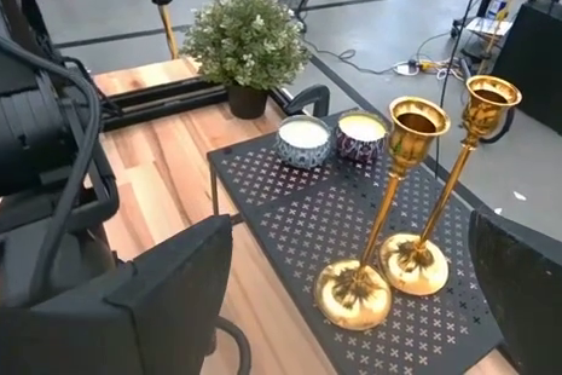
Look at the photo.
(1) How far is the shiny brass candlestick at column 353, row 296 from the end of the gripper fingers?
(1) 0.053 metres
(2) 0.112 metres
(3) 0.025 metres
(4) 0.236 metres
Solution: 4
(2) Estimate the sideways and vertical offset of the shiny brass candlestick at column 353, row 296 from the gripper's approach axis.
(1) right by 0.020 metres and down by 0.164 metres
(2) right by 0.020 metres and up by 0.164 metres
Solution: 1
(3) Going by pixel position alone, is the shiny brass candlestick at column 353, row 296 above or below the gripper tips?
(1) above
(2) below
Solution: 2
